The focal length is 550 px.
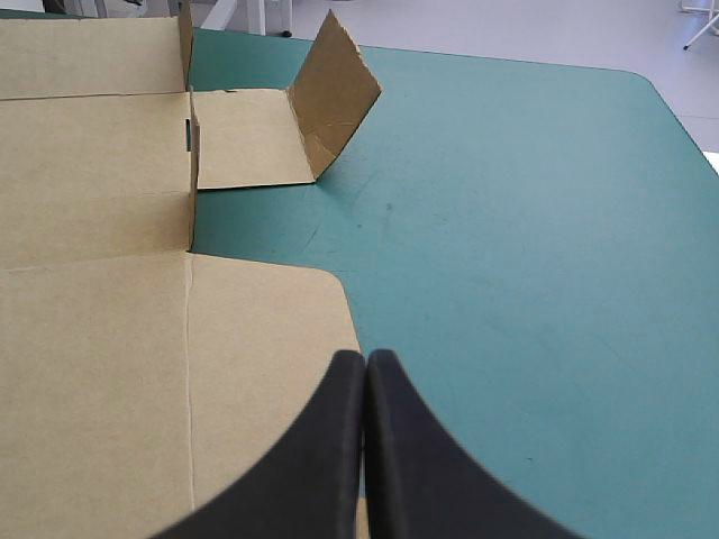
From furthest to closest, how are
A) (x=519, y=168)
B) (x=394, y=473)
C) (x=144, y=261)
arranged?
(x=519, y=168)
(x=144, y=261)
(x=394, y=473)

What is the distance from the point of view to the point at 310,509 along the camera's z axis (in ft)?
0.211

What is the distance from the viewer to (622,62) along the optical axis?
224.7 centimetres

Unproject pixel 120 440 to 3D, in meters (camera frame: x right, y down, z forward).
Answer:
(-0.120, 0.100, 0.283)

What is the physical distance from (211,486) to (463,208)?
0.293 meters

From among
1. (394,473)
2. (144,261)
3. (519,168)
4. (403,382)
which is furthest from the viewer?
(519,168)

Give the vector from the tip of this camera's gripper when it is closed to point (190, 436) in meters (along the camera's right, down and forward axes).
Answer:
(-0.087, 0.067, 0.165)

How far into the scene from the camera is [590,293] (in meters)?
0.397

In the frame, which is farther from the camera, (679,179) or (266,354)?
(679,179)

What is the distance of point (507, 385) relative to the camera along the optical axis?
1.082ft

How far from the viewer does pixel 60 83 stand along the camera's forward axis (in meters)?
0.563

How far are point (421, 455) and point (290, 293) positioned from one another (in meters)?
0.297

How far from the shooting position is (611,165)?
1.765ft

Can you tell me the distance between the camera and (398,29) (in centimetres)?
231.0

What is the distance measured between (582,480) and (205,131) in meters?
0.421

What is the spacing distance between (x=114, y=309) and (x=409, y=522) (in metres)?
0.327

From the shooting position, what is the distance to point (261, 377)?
1.040 feet

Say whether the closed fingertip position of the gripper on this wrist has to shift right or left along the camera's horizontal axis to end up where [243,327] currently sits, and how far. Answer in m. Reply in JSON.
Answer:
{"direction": "left", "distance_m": 0.072}

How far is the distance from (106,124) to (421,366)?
0.381m

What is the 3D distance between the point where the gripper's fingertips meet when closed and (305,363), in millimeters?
211

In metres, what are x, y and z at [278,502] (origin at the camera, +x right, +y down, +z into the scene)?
(-0.009, 0.031, 0.066)

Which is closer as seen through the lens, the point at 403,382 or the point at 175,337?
the point at 403,382

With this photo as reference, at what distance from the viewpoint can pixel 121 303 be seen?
35.2cm

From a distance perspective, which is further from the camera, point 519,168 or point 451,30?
point 451,30

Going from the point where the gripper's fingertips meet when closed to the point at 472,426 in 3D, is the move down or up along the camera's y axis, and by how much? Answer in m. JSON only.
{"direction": "down", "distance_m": 0.069}

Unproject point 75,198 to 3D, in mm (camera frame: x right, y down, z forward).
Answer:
(-219, -35, 434)

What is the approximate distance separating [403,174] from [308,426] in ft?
1.398
